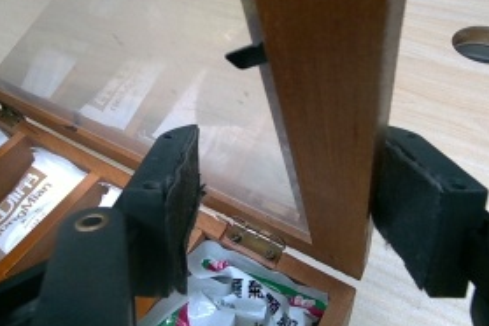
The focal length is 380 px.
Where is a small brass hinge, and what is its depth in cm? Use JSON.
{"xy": [251, 237], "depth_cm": 15.3}
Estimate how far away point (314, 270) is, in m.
0.14
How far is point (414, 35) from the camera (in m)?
0.31
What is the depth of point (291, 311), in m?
0.14
